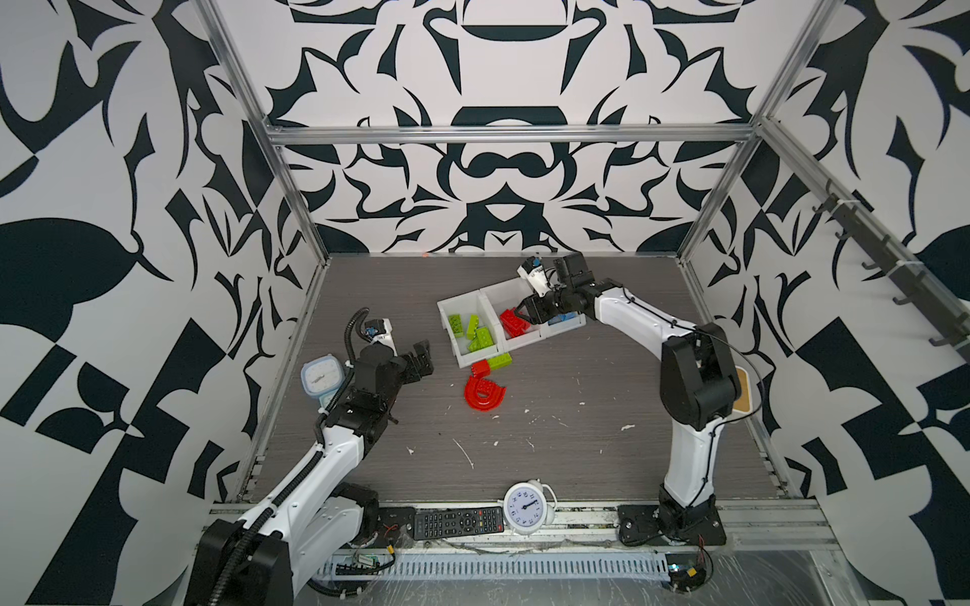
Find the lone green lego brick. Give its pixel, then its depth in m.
(455, 319), 1.044 m
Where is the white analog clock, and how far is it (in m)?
(529, 506), 0.757 m
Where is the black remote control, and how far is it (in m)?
(428, 523), 0.742 m
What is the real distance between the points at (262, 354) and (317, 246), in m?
0.403
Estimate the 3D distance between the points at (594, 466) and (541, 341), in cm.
31.9
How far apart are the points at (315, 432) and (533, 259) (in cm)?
55.1
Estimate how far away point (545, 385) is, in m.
0.961
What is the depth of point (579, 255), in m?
0.785
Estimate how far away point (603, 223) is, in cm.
120.8
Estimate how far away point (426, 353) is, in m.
0.774
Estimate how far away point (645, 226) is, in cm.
121.2
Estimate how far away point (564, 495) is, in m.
0.798
